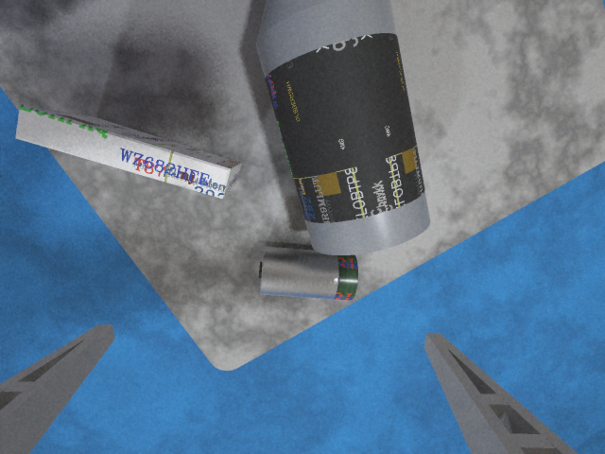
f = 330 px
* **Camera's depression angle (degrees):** 76
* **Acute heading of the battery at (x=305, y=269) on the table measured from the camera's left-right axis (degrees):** 6
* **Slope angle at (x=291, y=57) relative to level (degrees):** 39
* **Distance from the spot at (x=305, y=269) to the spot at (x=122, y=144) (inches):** 3.8
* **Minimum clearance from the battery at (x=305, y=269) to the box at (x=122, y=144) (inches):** 1.4
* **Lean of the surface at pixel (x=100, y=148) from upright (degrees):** 90
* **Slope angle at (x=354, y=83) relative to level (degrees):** 1
